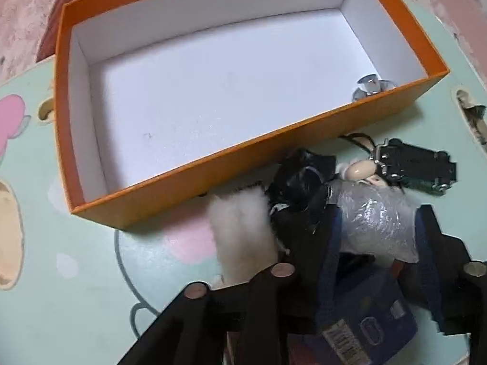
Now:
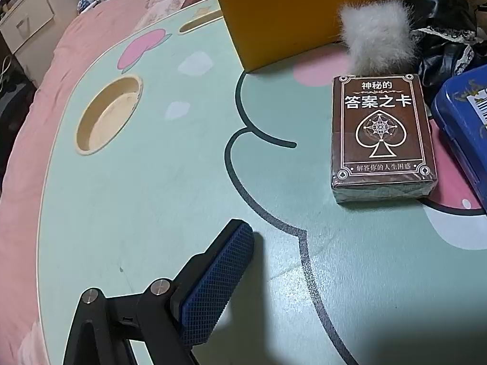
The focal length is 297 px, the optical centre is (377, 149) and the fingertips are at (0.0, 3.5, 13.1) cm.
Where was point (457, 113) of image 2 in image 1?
[313, 346]
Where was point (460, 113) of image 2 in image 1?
[315, 345]
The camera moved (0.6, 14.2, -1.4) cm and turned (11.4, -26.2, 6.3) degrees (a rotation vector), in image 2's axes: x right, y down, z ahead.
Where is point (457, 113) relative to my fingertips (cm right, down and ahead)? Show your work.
In image 1: (313, 346)
Lens distortion: too large to triangulate
Depth ~ 11.6 cm
Right of the camera = (x - centre x) * depth / focal length = (457 - 377) * 11.6 / 297 = 3.1 cm
Down from the camera = (y - centre y) * depth / focal length = (113 - 149) * 11.6 / 297 = -1.4 cm
Offset = (right, down, depth) - fingertips = (3.1, -1.4, 11.6) - (0.0, 3.5, 13.1) = (3.1, -4.9, -1.5) cm
Between the fingers? no
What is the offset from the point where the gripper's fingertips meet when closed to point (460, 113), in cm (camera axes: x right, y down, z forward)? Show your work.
In image 1: (315, 345)
Lens distortion: too large to triangulate
Depth ~ 11.6 cm
Right of the camera ~ 3.4 cm
Down from the camera ~ -1.5 cm
Offset = (right, down, depth) - fingertips = (3.4, -1.5, 11.6) - (0.0, 3.5, 13.1) = (3.4, -5.0, -1.5) cm
Between the fingers? no
